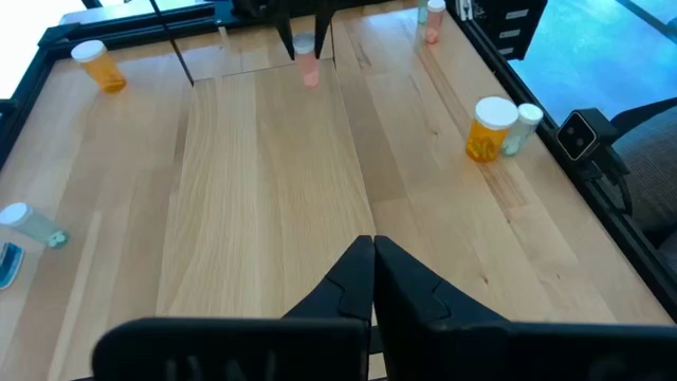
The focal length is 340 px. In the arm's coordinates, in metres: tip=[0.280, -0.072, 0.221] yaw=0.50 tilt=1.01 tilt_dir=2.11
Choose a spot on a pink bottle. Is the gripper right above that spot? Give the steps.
Pink bottle: at (304, 40)
Where the gripper would land: below the image
Offset right in the image ≈ -0.058 m
Offset up in the image ≈ 0.314 m
Image right, in the arm's axes = (cos(yaw), sin(yaw)) = (cos(0.50), sin(0.50)) = (0.878, 0.479)
Image up, in the arm's axes = (-sin(yaw), cos(yaw)) = (-0.479, 0.878)
Move = offset right * image right + offset up * image up = -0.058 * (0.878, 0.479) + 0.314 * (-0.479, 0.878) = (-0.201, 0.248) m
Target = tip + move = (0.280, -0.072) + (-0.201, 0.248) = (0.079, 0.176) m
Length of the move = sqrt((-0.201)^2 + 0.248^2) = 0.319 m
Lined up (within 0.02 m)? 0.319 >= 0.02, so no
